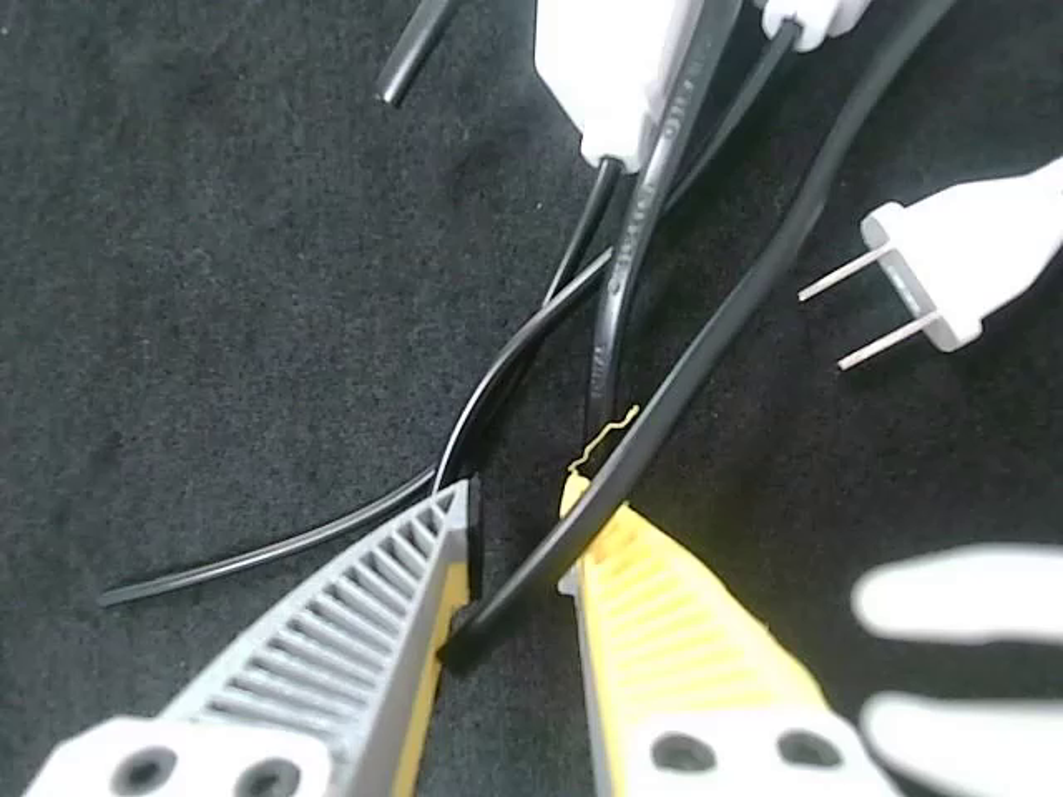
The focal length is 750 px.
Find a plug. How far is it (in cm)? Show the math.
Pixel: (969, 248)
Edges: (923, 199), (961, 345)
Span in the image = √((961 − 923)² + (345 − 199)²) = 151 px
True span ≈ 2.3 cm
Distance from the camera = focal length × true span / span in the image = 750 × 2.3 / 151 = 11.4 cm
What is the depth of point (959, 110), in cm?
12.5
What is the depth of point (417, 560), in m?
0.102
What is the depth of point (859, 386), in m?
0.126
